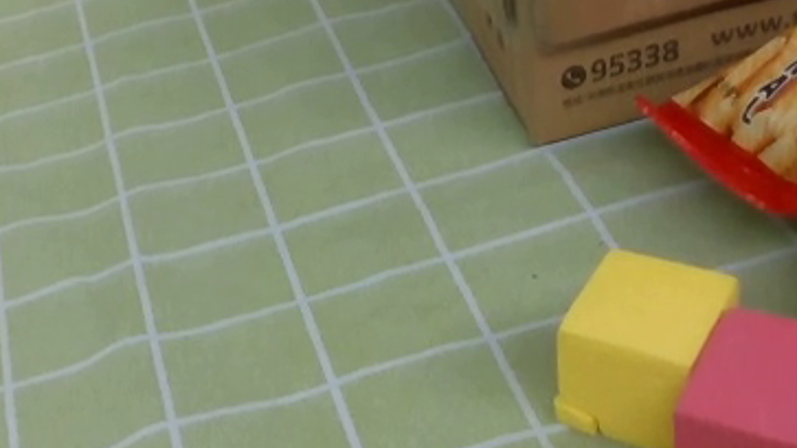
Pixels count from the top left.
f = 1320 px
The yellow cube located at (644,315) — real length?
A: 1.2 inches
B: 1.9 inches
B: 1.9 inches
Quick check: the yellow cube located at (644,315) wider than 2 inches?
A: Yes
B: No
B: No
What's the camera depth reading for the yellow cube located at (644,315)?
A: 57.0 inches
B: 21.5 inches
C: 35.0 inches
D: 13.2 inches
D: 13.2 inches
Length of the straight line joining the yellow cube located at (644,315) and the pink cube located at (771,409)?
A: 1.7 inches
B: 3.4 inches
A: 1.7 inches
